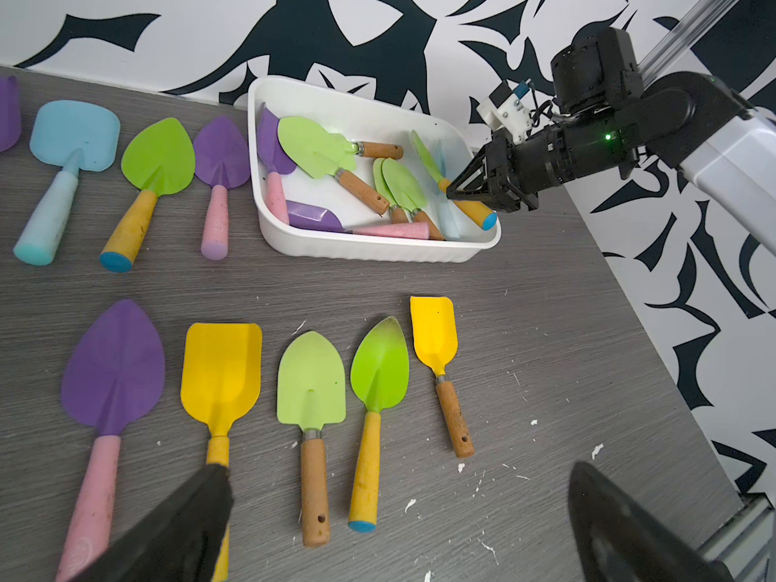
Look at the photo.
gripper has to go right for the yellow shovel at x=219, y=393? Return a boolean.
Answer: False
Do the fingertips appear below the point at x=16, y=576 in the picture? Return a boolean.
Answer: False
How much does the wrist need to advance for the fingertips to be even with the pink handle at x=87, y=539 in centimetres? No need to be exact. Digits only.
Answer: 8
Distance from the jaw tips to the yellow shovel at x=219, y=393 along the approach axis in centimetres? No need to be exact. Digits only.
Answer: 19
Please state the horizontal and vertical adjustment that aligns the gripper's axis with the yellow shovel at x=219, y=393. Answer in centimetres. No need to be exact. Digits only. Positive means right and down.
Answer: (-16, 14)
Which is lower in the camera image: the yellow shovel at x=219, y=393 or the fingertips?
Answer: The fingertips
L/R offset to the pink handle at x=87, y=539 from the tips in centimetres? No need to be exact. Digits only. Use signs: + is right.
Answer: -21
